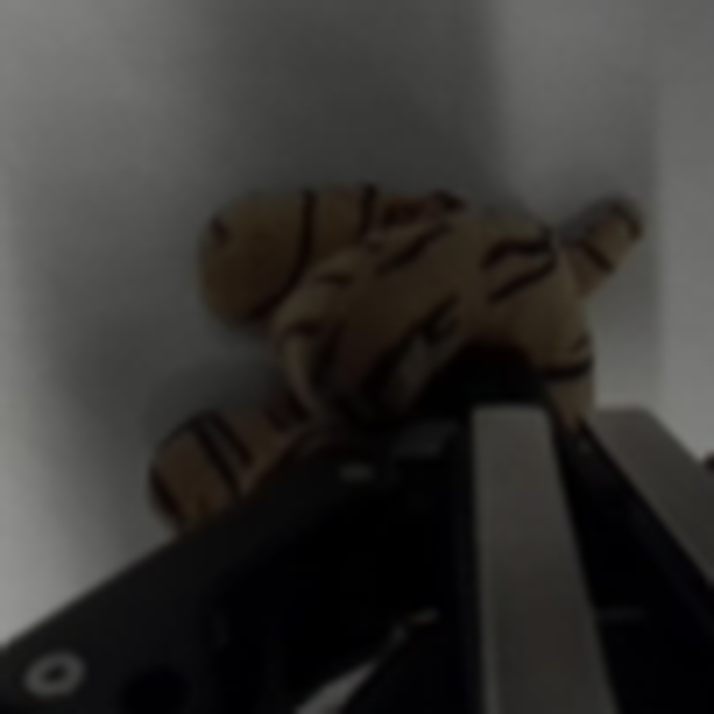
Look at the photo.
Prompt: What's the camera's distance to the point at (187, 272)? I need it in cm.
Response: 19.0

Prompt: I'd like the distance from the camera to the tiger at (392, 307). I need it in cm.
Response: 14.5

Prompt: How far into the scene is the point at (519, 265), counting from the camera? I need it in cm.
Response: 15.4

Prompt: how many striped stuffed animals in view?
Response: just one

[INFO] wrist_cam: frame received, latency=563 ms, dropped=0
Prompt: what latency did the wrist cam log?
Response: 563 ms

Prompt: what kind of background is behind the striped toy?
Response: plain grey surface

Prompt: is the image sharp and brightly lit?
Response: No, it's dark and blurry.

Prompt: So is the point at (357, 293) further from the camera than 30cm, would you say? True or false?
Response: False.

